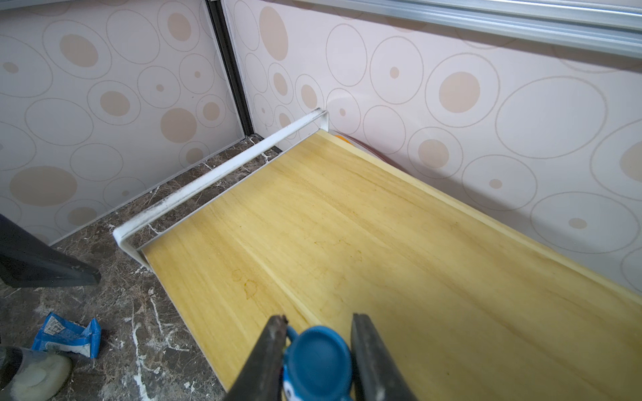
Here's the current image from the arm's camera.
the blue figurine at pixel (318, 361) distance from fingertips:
0.018m
